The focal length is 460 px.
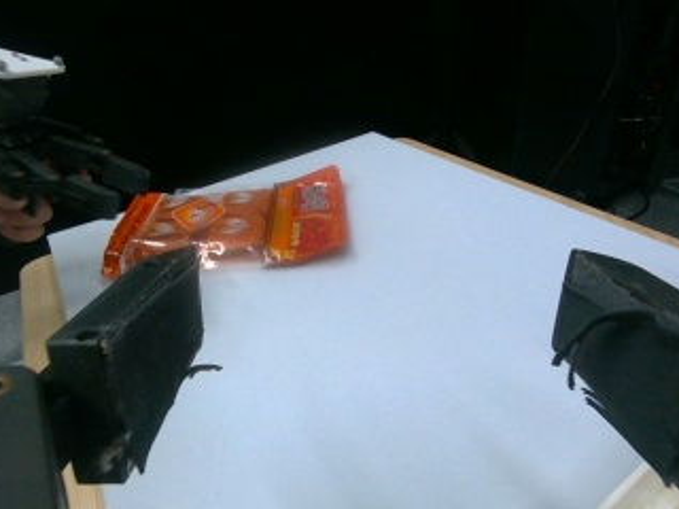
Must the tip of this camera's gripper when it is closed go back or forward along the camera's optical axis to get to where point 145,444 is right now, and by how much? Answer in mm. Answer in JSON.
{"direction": "back", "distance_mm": 39}

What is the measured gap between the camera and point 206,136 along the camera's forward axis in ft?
4.186

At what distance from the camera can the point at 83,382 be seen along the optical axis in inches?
2.49

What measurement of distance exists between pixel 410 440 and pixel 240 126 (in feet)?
3.874

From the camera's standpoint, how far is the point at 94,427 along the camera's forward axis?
0.066 m

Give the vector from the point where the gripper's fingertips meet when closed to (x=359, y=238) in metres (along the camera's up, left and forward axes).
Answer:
(0.023, -0.014, 0.382)

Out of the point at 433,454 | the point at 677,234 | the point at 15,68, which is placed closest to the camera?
the point at 433,454

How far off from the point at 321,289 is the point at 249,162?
1035 millimetres

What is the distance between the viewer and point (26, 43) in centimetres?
98.6

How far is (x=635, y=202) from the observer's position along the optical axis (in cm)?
168.0

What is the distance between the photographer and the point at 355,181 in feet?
2.007

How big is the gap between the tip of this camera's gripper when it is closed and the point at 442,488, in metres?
0.203

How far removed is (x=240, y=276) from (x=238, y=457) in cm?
19.9

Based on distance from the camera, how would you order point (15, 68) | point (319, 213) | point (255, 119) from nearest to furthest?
point (15, 68)
point (319, 213)
point (255, 119)

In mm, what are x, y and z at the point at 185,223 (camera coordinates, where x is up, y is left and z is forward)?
(34, 171, 510)

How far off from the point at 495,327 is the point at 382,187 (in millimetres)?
273

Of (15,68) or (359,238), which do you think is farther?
(359,238)

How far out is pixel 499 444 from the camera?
0.283 meters

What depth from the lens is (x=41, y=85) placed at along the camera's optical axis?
37.4 centimetres

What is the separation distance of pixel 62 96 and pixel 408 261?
39.84 inches

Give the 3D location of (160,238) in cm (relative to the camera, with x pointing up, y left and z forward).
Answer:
(1.7, 19.2, 49.1)

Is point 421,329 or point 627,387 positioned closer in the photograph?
point 627,387

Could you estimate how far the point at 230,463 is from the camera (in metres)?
0.288

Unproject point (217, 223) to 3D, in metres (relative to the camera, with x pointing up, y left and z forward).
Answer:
(0.034, 0.134, 0.505)

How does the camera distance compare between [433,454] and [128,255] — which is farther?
[128,255]

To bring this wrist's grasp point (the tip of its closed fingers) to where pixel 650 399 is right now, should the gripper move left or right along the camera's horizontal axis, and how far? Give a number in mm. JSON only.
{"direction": "right", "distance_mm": 42}

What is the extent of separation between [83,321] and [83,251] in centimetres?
52.6
